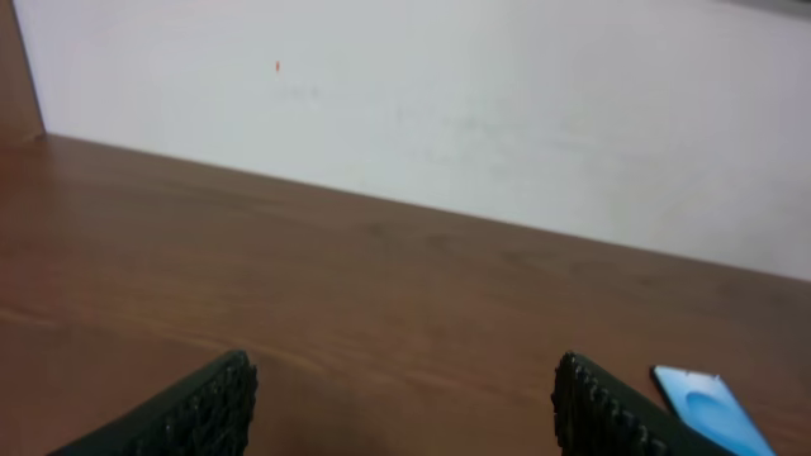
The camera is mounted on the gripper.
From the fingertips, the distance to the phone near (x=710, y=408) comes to 42.5 centimeters.
